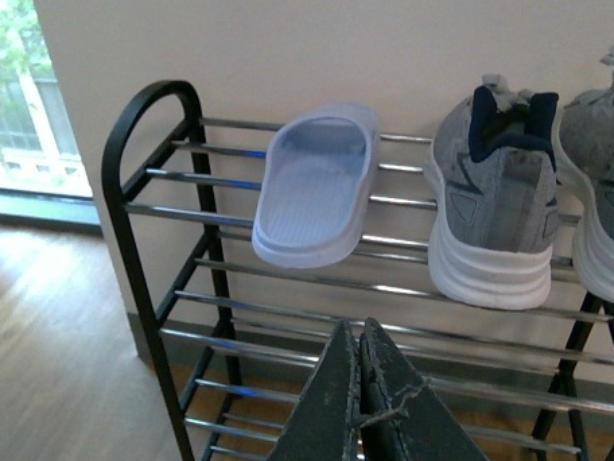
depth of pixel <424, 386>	3 inches
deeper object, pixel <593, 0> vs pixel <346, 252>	Pixel <593, 0>
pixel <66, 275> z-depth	49 inches
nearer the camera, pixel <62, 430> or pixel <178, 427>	Pixel <178, 427>
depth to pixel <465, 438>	3 inches
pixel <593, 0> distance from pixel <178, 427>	26 inches
